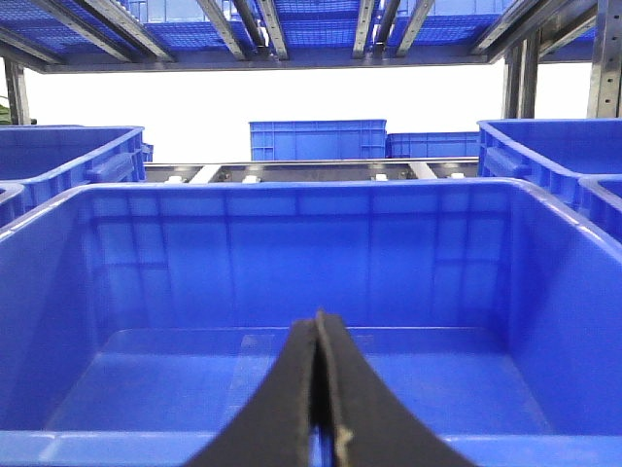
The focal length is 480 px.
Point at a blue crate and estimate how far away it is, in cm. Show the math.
Location: (337, 138)
Edges: (251, 141), (385, 139)
Size in pixels = sqrt((385 - 251)^2 + (141 - 139)^2) = 134 px
Physical size ≈ 42.6 cm
Distance = focal length * physical size / size in pixels = 480 * 42.6 / 134 = 152.6 cm
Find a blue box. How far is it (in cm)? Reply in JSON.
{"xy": [402, 145], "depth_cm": 185.9}
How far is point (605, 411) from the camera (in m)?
0.305
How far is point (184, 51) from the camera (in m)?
2.069
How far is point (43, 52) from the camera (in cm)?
197.3
